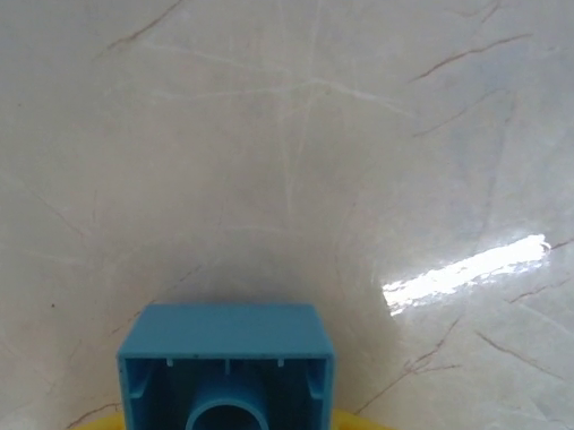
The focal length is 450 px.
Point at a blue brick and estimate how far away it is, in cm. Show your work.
Location: (226, 383)
Opposite edges: (126, 419), (330, 419)
Apparent span = 330 − 126 = 204 px
True span ≈ 3.0 cm
Distance = focal length × true span / apparent span = 450 × 3.0 / 204 = 6.6 cm
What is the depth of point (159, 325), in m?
0.07
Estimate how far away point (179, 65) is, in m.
0.07
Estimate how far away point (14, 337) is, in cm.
9.1
